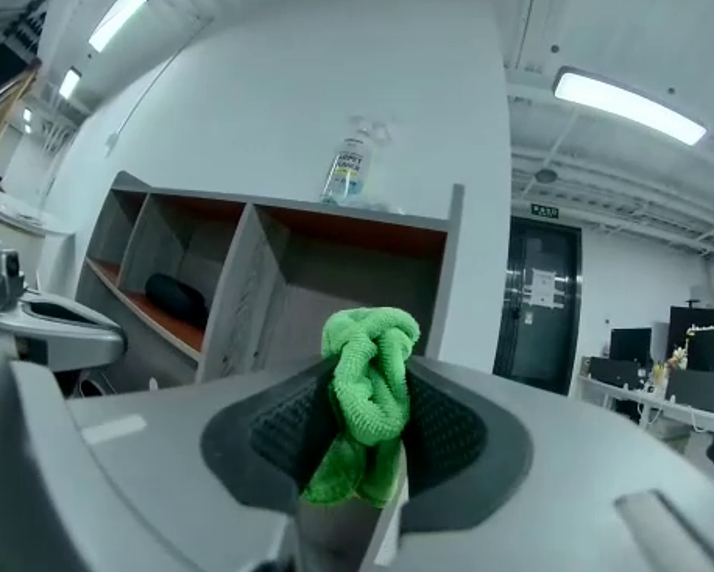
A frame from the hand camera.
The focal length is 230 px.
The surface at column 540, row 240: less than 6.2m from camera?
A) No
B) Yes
B
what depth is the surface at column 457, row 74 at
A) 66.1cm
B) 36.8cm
B
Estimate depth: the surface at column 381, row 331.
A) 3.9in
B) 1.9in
A
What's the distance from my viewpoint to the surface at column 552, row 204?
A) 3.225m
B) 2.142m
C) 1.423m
B
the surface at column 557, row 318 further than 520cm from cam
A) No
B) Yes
A
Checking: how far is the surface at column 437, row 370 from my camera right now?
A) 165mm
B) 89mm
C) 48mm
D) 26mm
B
